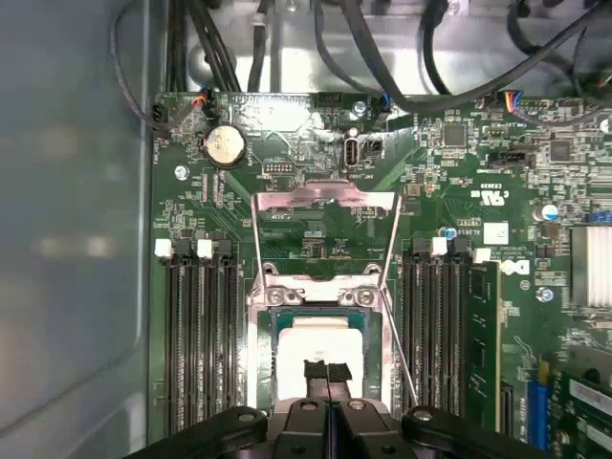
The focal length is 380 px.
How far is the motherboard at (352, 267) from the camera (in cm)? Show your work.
Real size ≈ 23.5 cm
Endpoints: (151, 267), (598, 268)
Size in pixels = √((598 − 151)² + (268 − 267)²) = 447 px
Distance from the camera = focal length × real size ÷ size in pixels = 380 × 23.5 ÷ 447 = 20.0 cm
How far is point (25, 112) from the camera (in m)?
0.113
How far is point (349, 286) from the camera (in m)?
0.198
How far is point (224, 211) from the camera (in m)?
0.204
